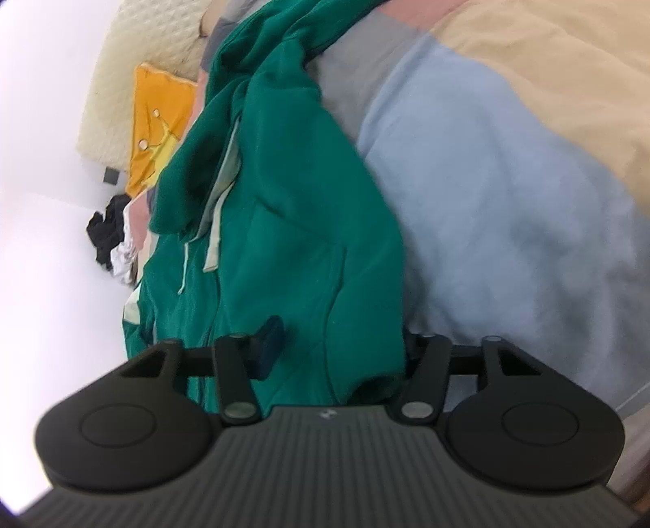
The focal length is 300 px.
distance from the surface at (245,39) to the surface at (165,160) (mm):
718
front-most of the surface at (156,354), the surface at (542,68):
surface at (156,354)
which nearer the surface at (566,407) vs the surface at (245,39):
surface at (566,407)
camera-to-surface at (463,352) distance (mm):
86
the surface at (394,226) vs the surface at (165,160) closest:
surface at (394,226)
